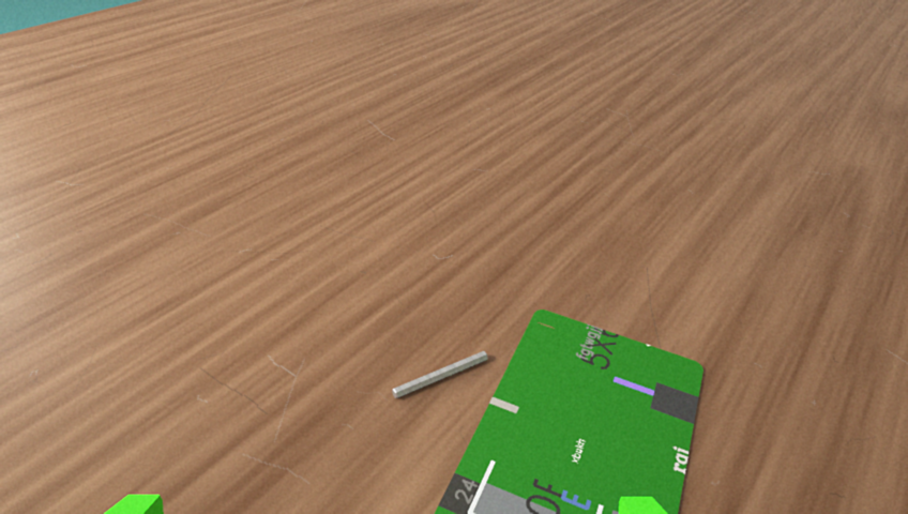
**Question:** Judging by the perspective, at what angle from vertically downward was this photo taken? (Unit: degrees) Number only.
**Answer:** 52

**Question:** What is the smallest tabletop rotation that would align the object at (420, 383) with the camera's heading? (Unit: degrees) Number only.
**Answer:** 54

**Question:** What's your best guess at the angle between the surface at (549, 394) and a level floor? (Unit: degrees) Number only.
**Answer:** 0

